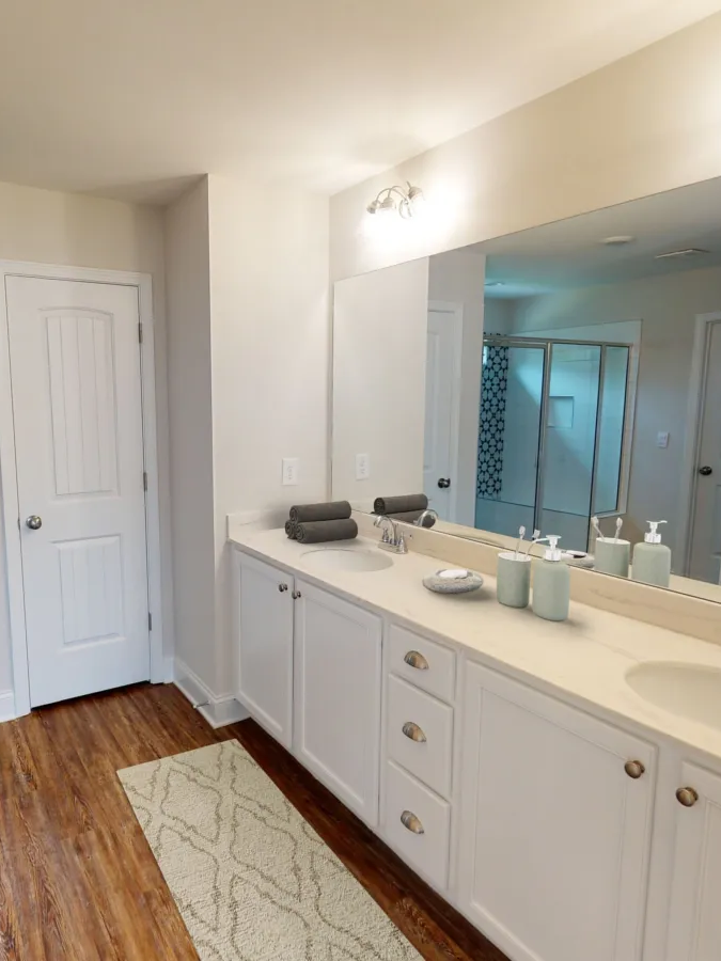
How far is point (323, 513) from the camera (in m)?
2.664
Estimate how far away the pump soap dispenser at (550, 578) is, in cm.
171.5
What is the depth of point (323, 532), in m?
2.617
